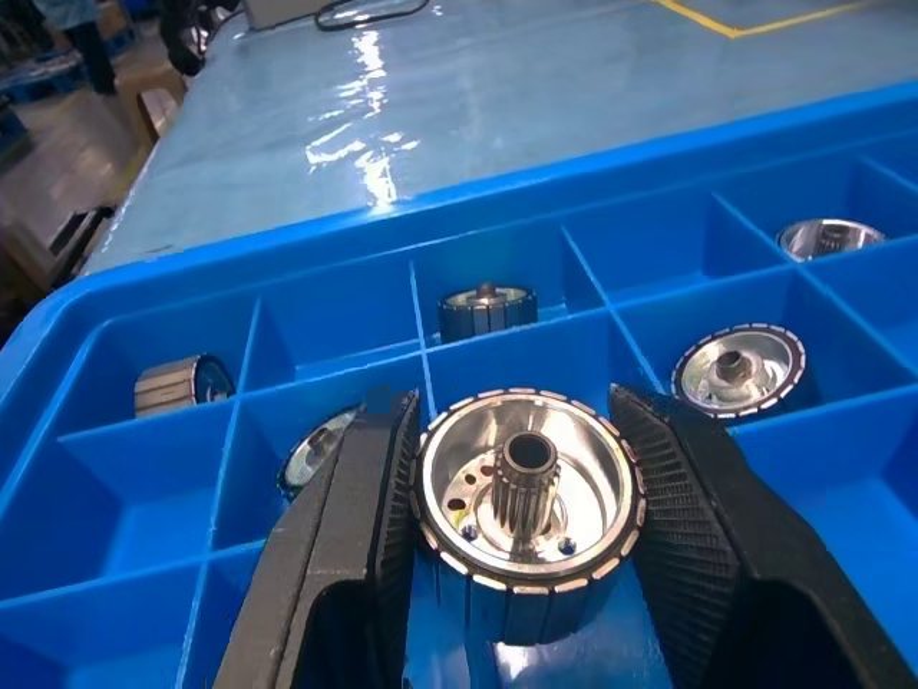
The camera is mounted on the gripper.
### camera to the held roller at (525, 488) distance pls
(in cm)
roughly 7.7 centimeters

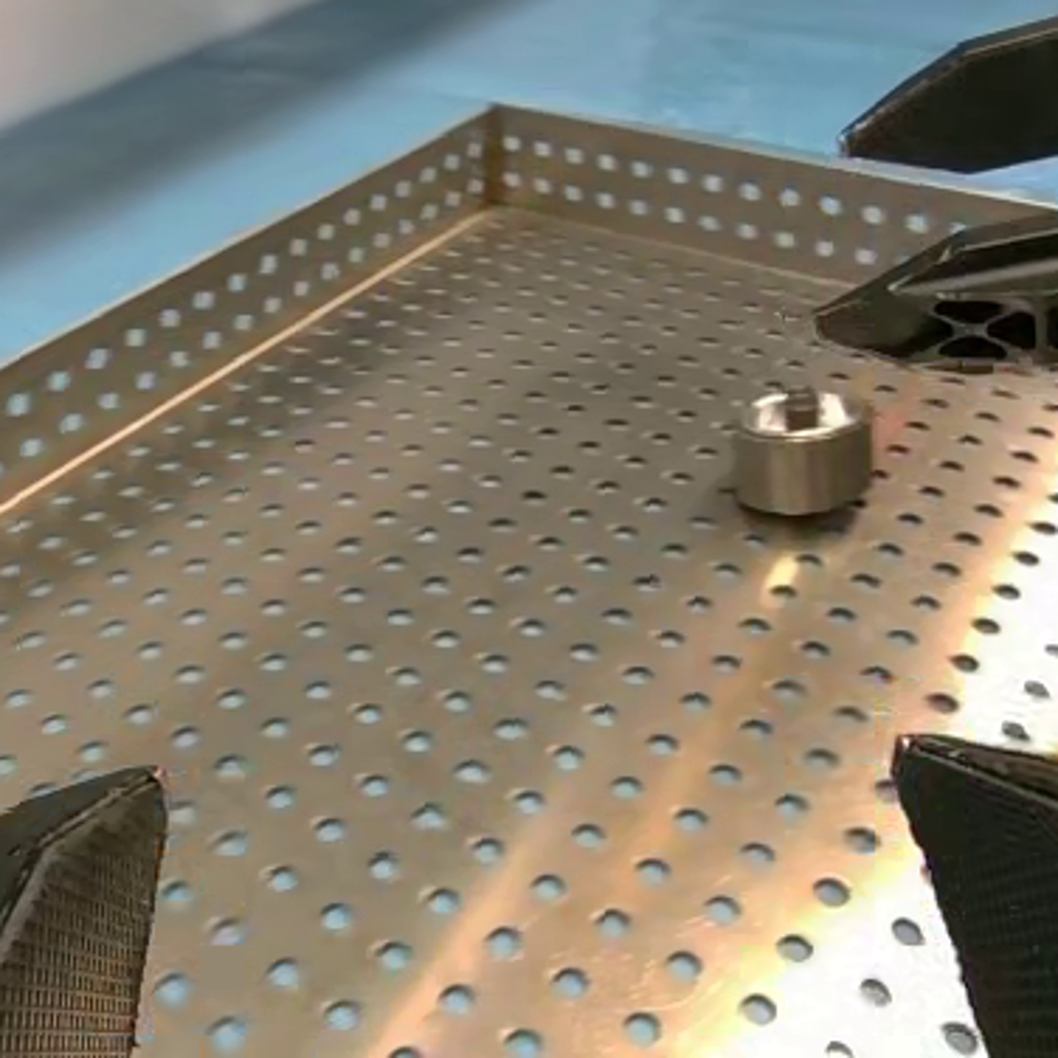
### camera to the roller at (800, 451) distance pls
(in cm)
roughly 27.6 centimeters

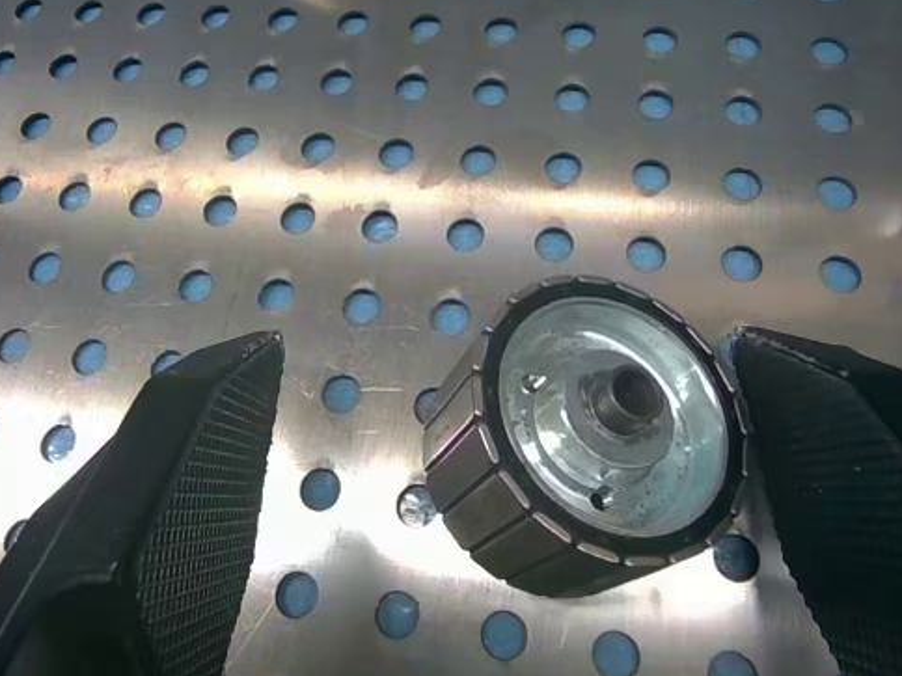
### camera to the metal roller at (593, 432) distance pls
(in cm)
roughly 9.2 centimeters

